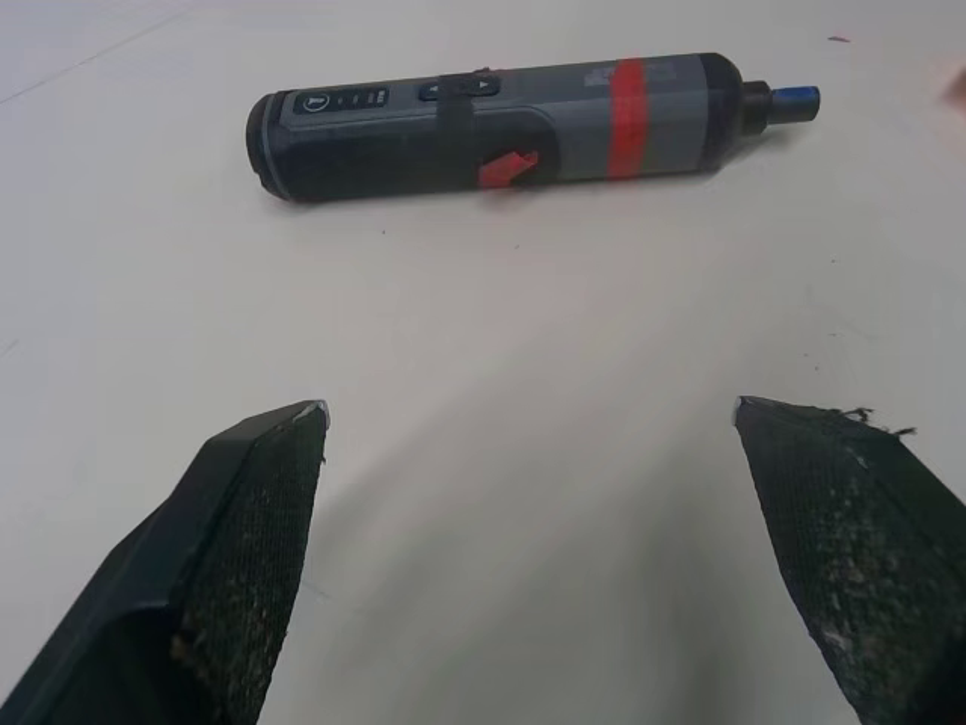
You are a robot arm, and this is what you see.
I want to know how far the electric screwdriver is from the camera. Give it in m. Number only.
0.176
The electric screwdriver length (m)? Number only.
0.179
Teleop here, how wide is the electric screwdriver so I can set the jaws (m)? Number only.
0.034
